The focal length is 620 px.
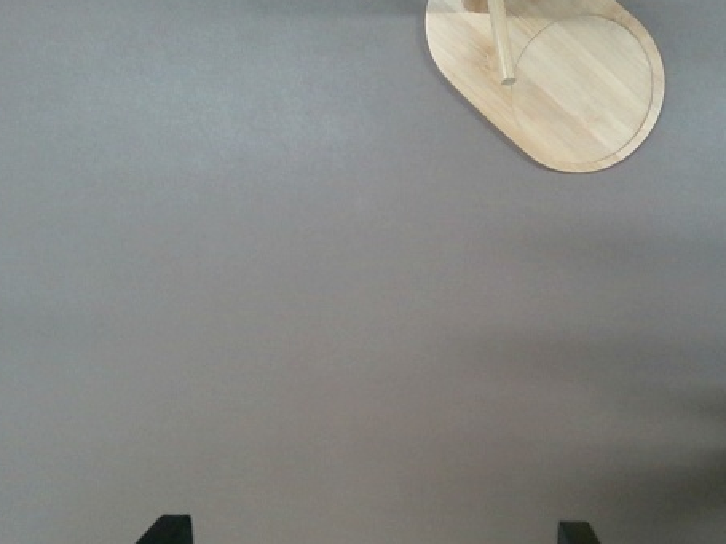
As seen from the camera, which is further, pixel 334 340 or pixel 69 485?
pixel 69 485

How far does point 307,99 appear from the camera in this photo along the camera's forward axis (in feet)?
1.845

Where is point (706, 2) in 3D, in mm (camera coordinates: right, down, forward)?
(287, -226, 511)

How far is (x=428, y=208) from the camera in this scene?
566mm

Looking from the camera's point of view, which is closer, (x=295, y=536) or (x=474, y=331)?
(x=474, y=331)

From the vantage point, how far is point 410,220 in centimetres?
57.0

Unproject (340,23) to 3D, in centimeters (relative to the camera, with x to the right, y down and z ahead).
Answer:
(-1.8, -21.2, 54.8)

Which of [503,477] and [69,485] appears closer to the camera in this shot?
[503,477]

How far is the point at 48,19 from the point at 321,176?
0.268 m

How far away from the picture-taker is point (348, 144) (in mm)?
565

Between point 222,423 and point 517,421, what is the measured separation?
29.5 centimetres

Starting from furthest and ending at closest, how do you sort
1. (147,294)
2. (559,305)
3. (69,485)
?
1. (69,485)
2. (147,294)
3. (559,305)

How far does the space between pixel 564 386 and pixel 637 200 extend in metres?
0.187

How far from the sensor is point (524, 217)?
558 millimetres

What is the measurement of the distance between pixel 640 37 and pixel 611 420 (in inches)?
13.67

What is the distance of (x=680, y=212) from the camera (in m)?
0.540

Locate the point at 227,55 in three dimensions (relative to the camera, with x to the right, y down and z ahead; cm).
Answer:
(-11.6, -18.7, 56.3)

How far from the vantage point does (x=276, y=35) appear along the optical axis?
0.556 metres

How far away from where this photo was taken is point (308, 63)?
1.827 feet

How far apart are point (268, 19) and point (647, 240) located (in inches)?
15.19

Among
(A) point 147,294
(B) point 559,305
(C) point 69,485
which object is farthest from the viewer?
(C) point 69,485

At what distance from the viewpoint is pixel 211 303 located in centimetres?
60.3

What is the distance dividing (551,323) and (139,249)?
394 mm
